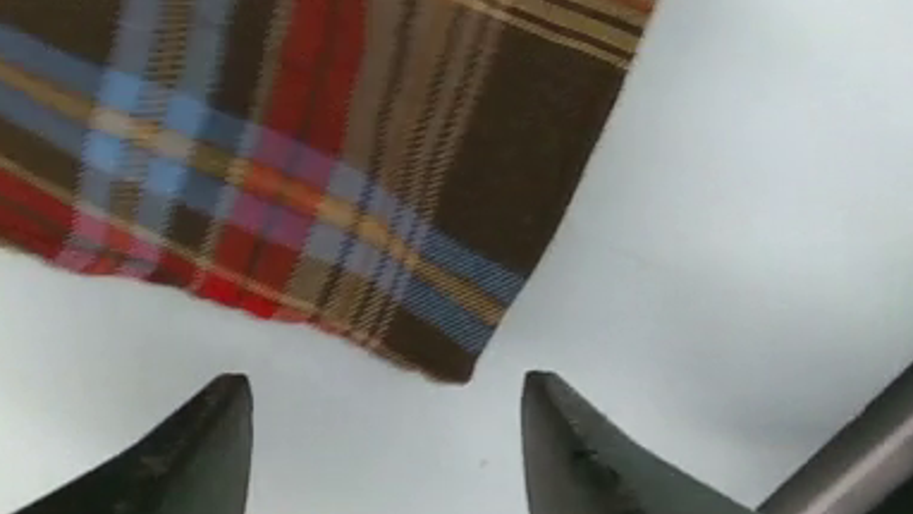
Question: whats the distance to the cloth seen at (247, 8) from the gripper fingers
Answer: ~7.8 centimeters

